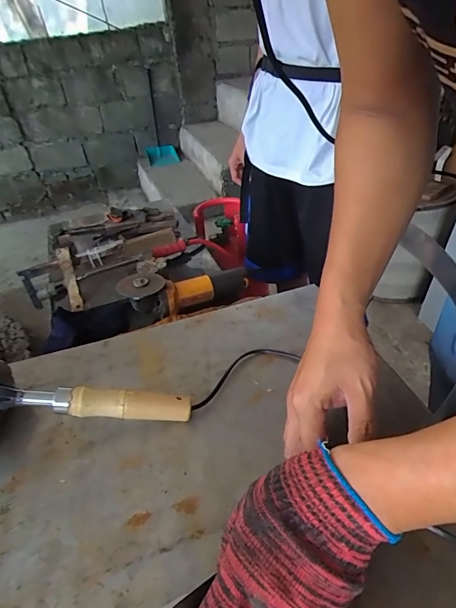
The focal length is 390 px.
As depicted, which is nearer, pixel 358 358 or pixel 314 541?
pixel 314 541

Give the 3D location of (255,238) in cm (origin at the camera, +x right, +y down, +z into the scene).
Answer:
(7.6, -18.1, 108.8)

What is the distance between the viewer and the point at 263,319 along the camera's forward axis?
1.836 ft

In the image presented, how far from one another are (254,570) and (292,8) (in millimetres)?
861

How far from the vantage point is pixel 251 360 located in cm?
49.7

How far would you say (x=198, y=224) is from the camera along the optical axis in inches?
53.35

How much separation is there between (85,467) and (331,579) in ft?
0.85

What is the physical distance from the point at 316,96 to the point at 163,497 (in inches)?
28.85

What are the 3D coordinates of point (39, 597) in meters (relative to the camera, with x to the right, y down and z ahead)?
(-0.149, 0.232, 0.311)

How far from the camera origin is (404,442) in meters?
0.25

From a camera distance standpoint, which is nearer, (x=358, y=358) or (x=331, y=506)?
(x=331, y=506)

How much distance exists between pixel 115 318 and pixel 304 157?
526 millimetres

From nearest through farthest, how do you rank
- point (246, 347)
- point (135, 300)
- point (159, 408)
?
1. point (159, 408)
2. point (246, 347)
3. point (135, 300)

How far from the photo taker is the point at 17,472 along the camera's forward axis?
1.310ft

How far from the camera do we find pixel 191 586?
311mm

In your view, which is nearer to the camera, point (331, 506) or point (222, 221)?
point (331, 506)

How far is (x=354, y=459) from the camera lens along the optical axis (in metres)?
0.26

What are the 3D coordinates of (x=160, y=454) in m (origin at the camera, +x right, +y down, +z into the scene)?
(-0.069, 0.156, 0.406)

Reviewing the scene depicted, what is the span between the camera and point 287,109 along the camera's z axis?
0.84 meters

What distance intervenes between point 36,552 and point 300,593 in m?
0.23

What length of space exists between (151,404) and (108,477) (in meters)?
0.08

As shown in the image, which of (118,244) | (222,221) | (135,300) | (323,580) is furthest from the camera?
(222,221)

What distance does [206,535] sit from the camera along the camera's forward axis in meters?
0.34
